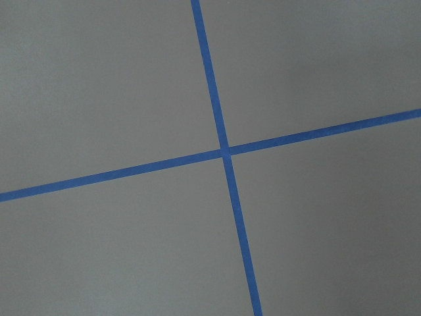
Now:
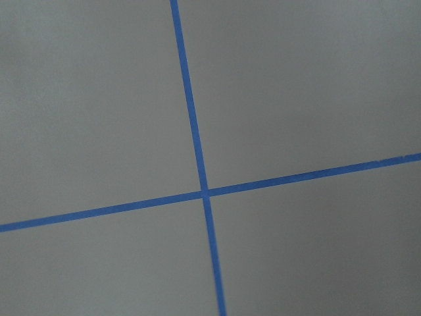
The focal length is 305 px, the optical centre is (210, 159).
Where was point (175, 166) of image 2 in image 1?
[192, 122]
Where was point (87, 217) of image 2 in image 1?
[94, 182]
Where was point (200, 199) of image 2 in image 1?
[220, 158]
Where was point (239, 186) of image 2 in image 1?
[264, 142]
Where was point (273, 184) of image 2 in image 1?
[303, 138]
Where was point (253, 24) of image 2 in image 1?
out of view
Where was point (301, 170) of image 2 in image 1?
[336, 121]
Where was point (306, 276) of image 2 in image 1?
[341, 240]
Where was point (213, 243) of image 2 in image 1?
[237, 207]
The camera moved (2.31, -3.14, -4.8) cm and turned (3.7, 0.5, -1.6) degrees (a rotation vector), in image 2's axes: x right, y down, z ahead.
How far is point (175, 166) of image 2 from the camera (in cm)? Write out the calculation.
In image 1: (192, 122)
Lens distortion: small
With the camera's turn undone = (192, 122) rotated by (-3.7, -0.5, 1.6) degrees = (190, 141)
Parallax in y = 141 - 166 = -25 px
Pixels from centre = 141 - 159 = -18 px
Depth = (focal length * move down - pixels from centre * move ahead) / parallax = (305 * (-3.14) - (-18) * (-4.8)) / (-25) = (-957.7 - 86.4) / (-25) = -1044.1 / (-25) = 41.8 cm
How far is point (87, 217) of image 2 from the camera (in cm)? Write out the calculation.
In image 1: (94, 182)
Lens distortion: small
With the camera's turn undone = (94, 182) rotated by (-3.7, -0.5, 1.6) degrees = (89, 199)
Parallax in y = 199 - 217 = -18 px
Pixels from centre = 199 - 159 = 40 px
Depth = (focal length * move down - pixels from centre * move ahead) / parallax = (305 * (-3.14) - 40 * (-4.8)) / (-18) = (-957.7 - (-192)) / (-18) = -765.7 / (-18) = 42.5 cm
